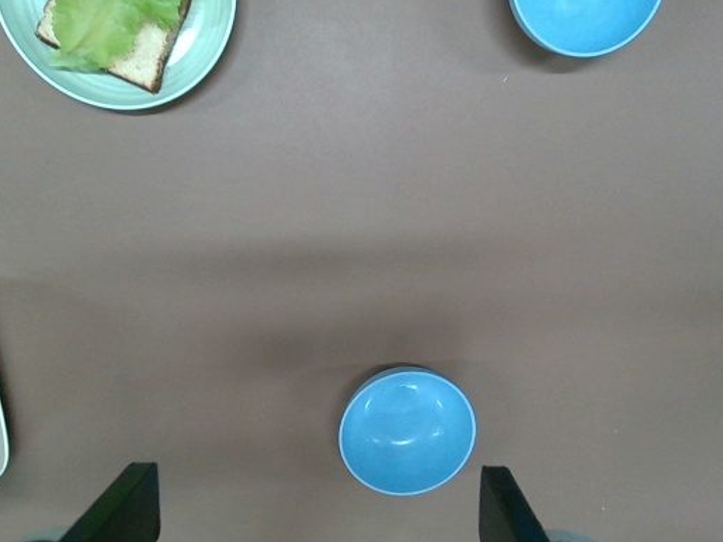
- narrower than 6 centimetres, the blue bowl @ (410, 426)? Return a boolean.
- false
